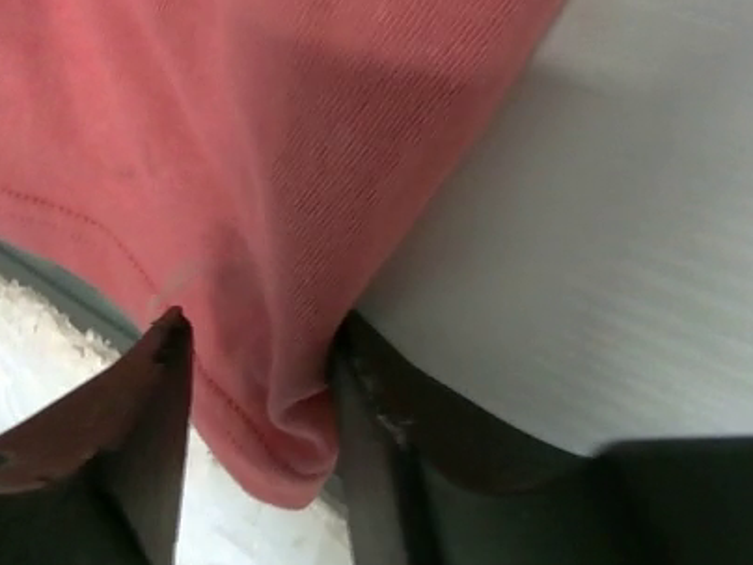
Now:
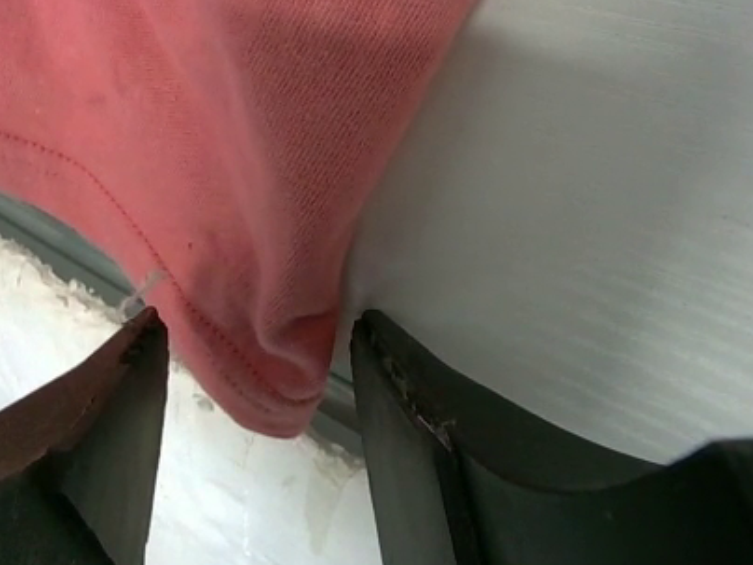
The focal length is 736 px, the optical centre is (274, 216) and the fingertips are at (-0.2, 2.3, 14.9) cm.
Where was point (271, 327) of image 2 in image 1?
[281, 405]
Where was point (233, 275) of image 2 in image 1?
[250, 351]
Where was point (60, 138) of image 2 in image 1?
[87, 204]
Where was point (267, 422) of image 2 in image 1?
[277, 493]
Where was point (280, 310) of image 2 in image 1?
[289, 388]
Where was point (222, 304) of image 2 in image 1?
[238, 377]
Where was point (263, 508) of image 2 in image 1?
[272, 563]
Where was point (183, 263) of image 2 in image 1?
[202, 334]
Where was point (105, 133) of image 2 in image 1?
[133, 205]
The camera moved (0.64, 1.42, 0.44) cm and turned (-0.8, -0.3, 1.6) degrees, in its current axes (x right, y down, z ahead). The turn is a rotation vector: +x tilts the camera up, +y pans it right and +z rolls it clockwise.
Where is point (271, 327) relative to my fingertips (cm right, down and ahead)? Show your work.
Same point in image 1: (281, 405)
Lens distortion: small
With the camera's turn undone = (281, 405) rotated by (0.8, 0.3, -1.6) degrees = (290, 394)
Shift in y = 394 - 327 = 67 px
Pixels from centre = 394 - 216 = 178 px
Depth = (focal length * move down - pixels from centre * move ahead) / shift = (736 * 1.42 - 178 * 0.44) / 67 = (1045.12 - 78.32) / 67 = 966.8 / 67 = 14.4 cm
Right of the camera = (x - centre x) * depth / focal length = (271 - 274) * 14.4 / 736 = -0.1 cm
Down from the camera = (y - centre y) * depth / focal length = (327 - 216) * 14.4 / 736 = 2.2 cm
Offset = (right, down, depth) - fingertips = (-0.1, 2.2, 14.4) - (-0.2, 2.3, 14.9) = (0.1, -0.1, -0.5) cm
Between the fingers? yes
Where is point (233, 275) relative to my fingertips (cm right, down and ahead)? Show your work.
Same point in image 1: (250, 351)
Lens distortion: small
With the camera's turn undone = (250, 351) rotated by (0.8, 0.3, -1.6) degrees = (258, 341)
Shift in y = 341 - 275 = 66 px
Pixels from centre = 341 - 216 = 125 px
Depth = (focal length * move down - pixels from centre * move ahead) / shift = (736 * 1.42 - 125 * 0.44) / 66 = (1045.12 - 55) / 66 = 990.12 / 66 = 15.0 cm
Right of the camera = (x - centre x) * depth / focal length = (233 - 274) * 15.0 / 736 = -0.8 cm
Down from the camera = (y - centre y) * depth / focal length = (275 - 216) * 15.0 / 736 = 1.2 cm
Offset = (right, down, depth) - fingertips = (-0.8, 1.2, 15.0) - (-0.2, 2.3, 14.9) = (-0.6, -1.1, 0.1) cm
Between the fingers? maybe
